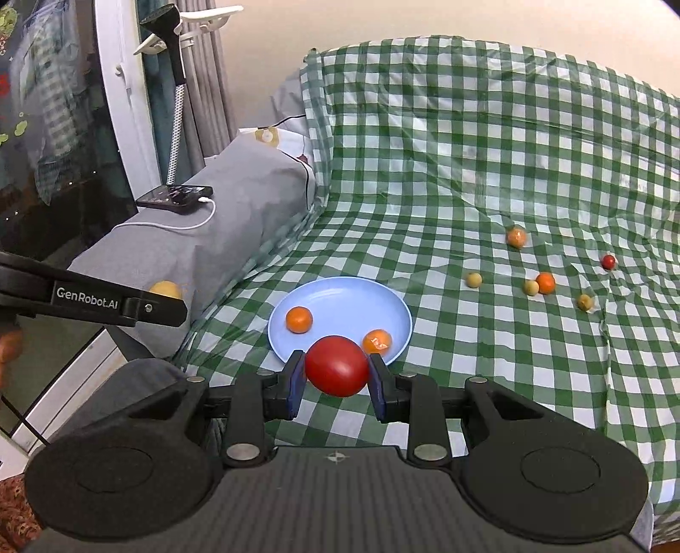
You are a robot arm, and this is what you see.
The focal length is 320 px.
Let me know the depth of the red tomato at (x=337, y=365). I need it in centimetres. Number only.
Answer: 13
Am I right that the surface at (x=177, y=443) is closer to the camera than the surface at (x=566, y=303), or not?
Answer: yep
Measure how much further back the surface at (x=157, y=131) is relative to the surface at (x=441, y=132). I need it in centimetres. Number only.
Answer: 22
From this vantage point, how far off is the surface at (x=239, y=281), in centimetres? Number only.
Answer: 53
